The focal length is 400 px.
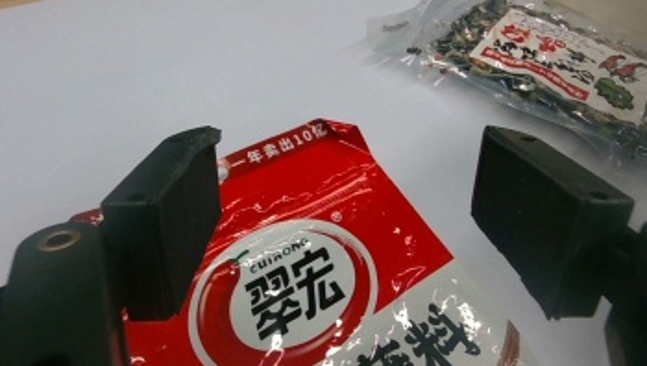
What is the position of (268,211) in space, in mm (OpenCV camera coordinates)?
(-26, 14, 195)

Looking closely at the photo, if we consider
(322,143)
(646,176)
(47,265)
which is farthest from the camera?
(646,176)

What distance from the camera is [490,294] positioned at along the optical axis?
0.629 feet

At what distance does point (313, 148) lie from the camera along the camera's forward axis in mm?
213

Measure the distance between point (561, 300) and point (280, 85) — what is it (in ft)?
0.75

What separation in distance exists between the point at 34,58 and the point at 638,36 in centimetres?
47.8

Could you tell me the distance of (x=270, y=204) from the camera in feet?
0.65

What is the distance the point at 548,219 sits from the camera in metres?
0.08

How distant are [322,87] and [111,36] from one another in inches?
6.44

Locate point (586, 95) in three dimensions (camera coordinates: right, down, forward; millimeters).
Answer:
(181, -60, 272)

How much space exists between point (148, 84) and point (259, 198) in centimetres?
13.1

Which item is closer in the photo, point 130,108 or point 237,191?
point 237,191

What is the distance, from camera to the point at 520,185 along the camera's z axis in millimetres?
92

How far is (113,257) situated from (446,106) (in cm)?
24.8

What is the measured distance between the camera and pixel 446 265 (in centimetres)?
19.4

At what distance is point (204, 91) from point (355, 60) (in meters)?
0.12

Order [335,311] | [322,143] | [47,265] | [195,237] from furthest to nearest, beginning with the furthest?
[322,143] > [335,311] > [195,237] > [47,265]

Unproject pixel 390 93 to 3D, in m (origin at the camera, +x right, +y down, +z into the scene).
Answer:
(0.047, -0.063, 0.281)

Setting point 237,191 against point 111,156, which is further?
point 111,156

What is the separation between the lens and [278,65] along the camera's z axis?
289 millimetres

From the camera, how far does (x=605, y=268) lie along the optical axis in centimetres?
7.8

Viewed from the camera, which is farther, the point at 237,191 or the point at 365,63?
the point at 365,63

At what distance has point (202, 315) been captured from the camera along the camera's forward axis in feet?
0.55
